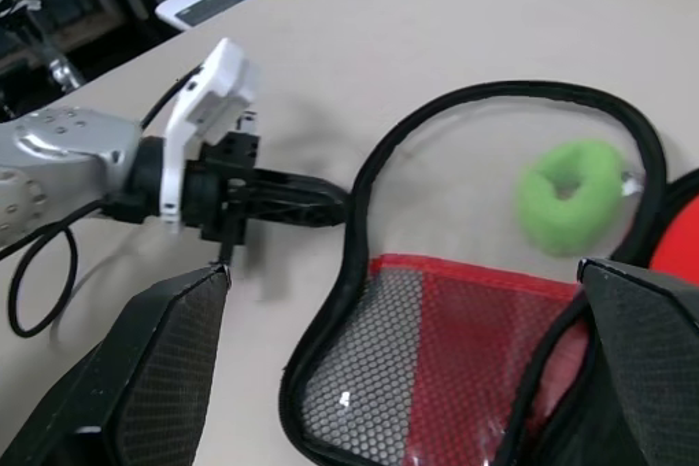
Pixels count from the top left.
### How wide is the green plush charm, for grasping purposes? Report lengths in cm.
7.2 centimetres

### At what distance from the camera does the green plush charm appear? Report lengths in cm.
32.0 centimetres

